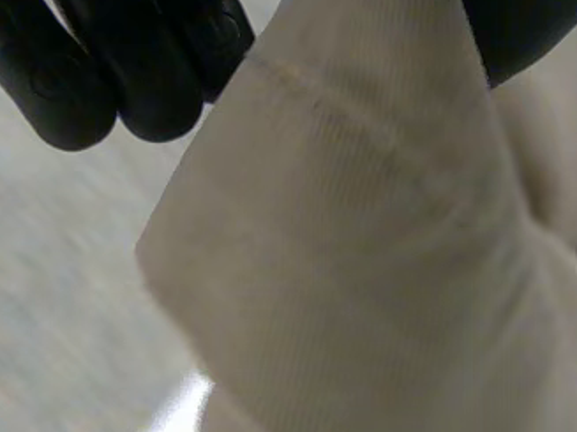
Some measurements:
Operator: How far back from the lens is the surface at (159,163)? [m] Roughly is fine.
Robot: About 0.69 m
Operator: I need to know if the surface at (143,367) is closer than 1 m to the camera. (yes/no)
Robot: Yes
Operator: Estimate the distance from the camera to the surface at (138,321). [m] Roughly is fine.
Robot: About 0.70 m
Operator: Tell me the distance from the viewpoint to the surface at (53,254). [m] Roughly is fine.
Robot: About 0.65 m
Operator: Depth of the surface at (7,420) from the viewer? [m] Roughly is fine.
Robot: About 0.65 m
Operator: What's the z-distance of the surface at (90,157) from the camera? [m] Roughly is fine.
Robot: About 0.65 m
